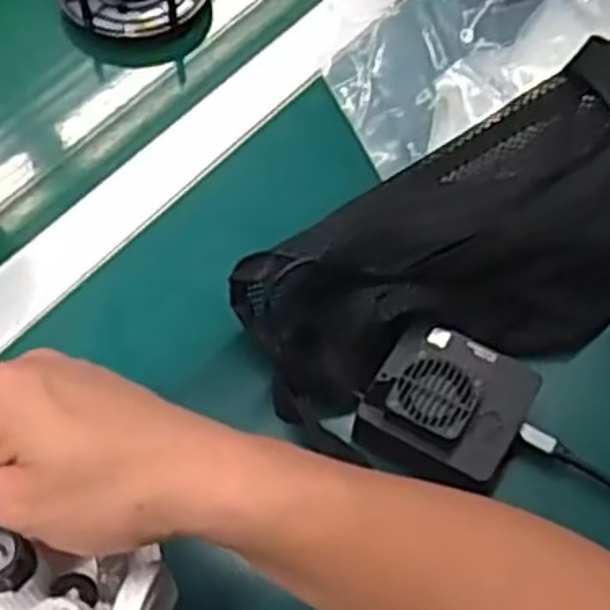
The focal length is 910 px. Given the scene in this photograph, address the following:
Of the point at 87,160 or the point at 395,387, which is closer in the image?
the point at 395,387

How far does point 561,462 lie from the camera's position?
48.4 centimetres

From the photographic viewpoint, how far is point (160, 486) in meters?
0.317

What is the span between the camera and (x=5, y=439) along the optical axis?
0.321 metres

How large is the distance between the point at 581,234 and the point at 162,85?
30.3 cm

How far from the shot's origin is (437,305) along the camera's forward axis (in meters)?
0.486

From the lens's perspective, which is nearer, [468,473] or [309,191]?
[468,473]

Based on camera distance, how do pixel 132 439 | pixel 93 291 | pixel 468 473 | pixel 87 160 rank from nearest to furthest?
pixel 132 439 < pixel 468 473 < pixel 93 291 < pixel 87 160

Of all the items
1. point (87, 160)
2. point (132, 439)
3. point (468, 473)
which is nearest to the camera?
point (132, 439)

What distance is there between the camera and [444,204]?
469mm

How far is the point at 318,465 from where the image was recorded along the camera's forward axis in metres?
0.343

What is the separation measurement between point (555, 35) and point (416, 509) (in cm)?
36.7

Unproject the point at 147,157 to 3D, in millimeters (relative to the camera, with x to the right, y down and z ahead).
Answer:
(-100, -92, 592)

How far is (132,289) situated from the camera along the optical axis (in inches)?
21.11

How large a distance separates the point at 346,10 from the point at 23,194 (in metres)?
0.254

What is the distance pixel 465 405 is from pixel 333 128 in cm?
22.2

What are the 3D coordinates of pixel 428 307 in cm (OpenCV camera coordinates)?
(6.5, 0.2, 48.6)

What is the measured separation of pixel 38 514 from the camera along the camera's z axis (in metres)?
0.318

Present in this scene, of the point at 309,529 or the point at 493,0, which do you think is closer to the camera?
the point at 309,529

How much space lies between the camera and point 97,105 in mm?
617

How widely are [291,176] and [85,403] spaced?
0.288 m

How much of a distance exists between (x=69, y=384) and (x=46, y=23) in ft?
1.302

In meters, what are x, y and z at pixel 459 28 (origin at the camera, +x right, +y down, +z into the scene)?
(0.102, -0.181, 0.628)
